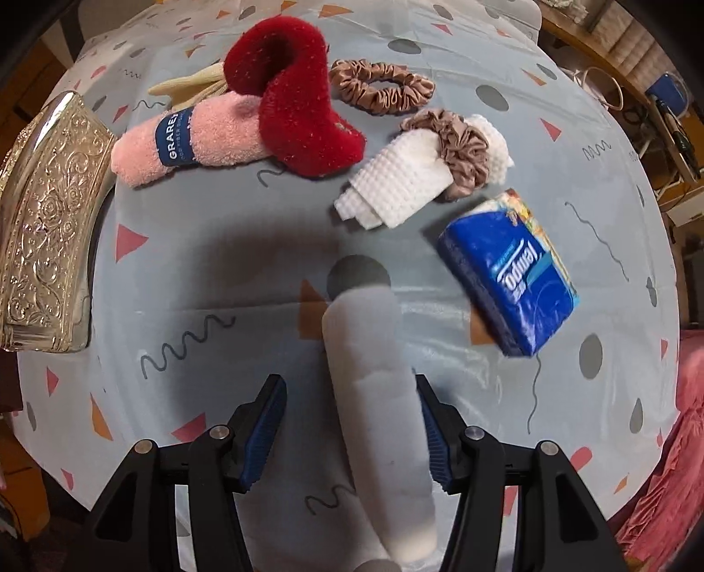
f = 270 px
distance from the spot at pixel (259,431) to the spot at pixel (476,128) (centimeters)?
15.7 cm.
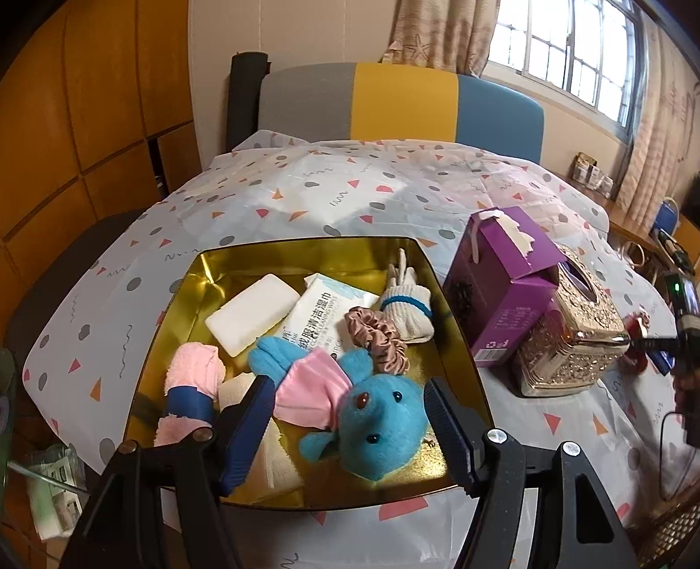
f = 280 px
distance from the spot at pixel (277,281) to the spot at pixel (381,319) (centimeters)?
13.1 cm.
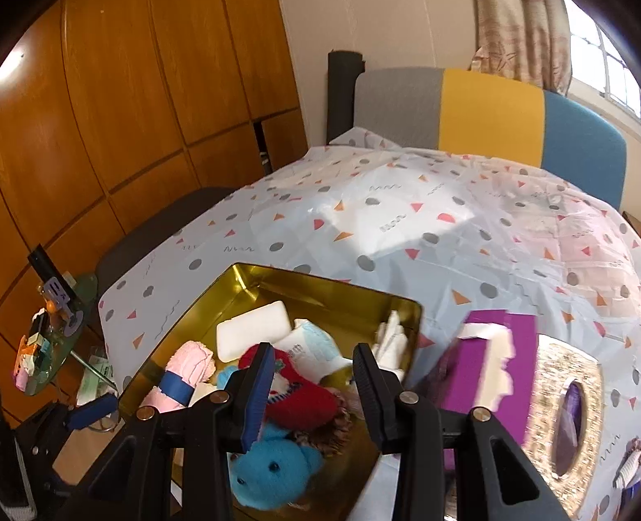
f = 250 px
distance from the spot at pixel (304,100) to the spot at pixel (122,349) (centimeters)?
150.9 cm.
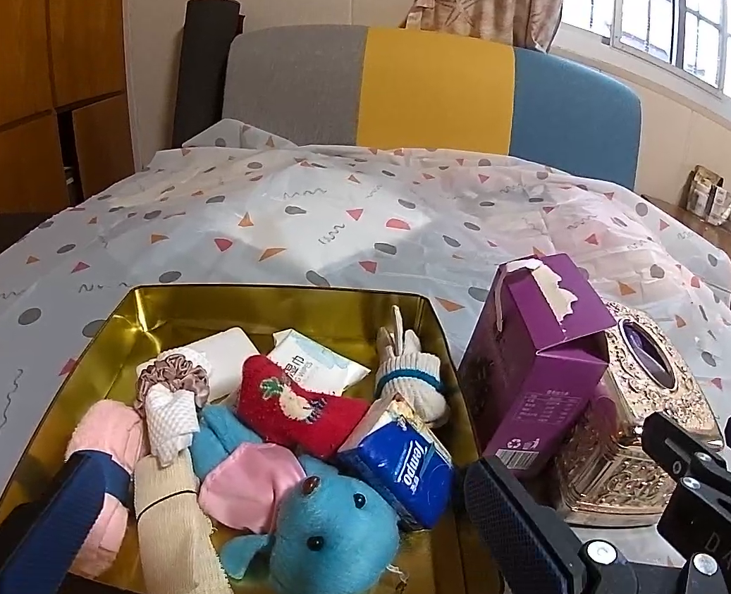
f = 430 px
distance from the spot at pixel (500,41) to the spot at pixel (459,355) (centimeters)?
104.4 cm.
